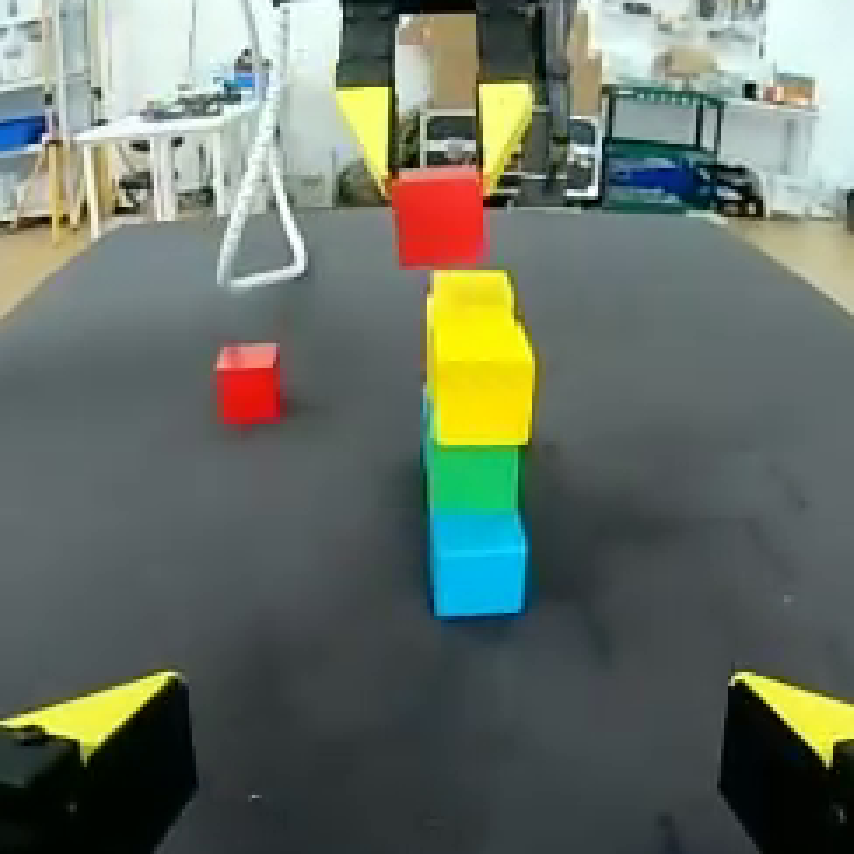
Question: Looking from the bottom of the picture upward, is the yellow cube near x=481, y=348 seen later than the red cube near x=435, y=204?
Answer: No.

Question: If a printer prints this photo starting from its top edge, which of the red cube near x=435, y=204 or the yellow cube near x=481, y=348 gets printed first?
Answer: The red cube.

